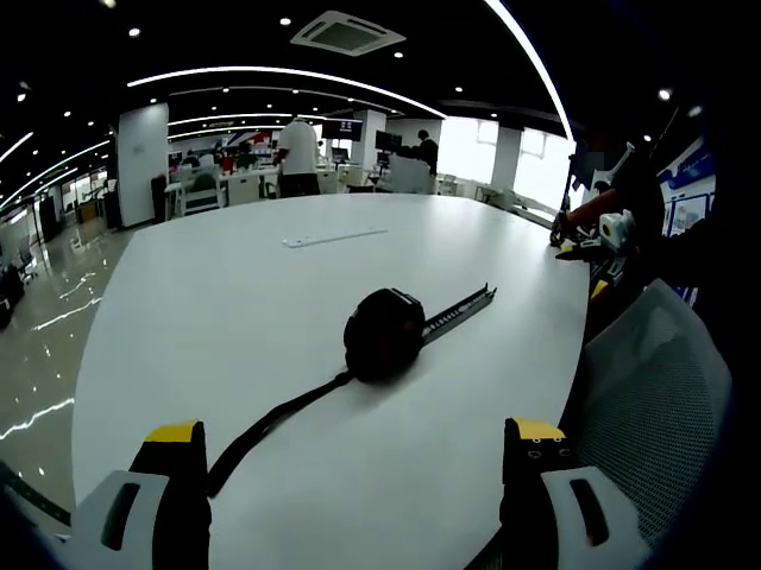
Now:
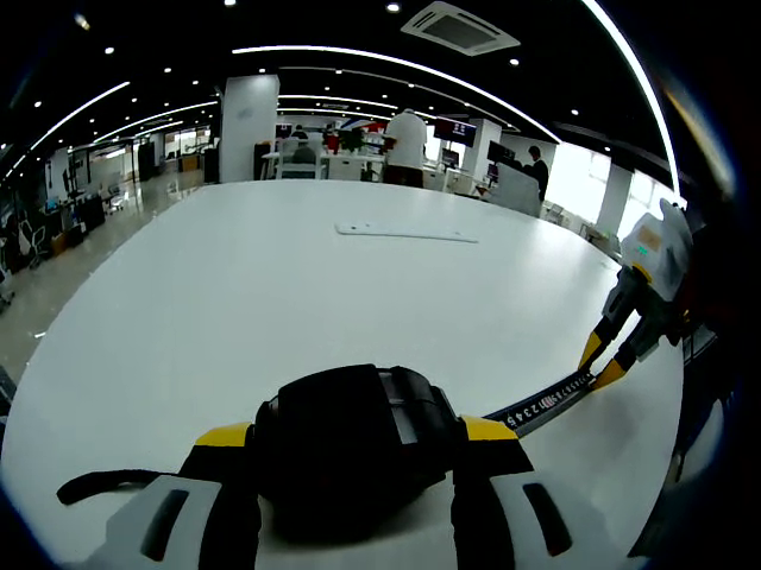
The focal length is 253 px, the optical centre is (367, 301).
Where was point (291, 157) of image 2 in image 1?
[192, 186]
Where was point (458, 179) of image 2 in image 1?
[348, 172]
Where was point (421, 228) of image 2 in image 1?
[346, 230]
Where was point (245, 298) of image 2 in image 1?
[265, 301]
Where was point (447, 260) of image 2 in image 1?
[375, 248]
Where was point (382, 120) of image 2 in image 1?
[266, 129]
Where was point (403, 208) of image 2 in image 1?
[325, 216]
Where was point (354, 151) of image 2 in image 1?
[249, 167]
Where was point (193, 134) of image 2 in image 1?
[87, 180]
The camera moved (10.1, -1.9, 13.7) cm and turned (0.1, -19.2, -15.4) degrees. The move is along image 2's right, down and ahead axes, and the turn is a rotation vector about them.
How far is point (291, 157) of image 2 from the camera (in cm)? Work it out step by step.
Same point in image 1: (192, 186)
Lens distortion: too large to triangulate
Estimated depth ≈ 282.0 cm
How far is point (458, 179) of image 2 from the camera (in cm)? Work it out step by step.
Same point in image 1: (348, 172)
Lens distortion: too large to triangulate
Estimated depth ≈ 420.4 cm
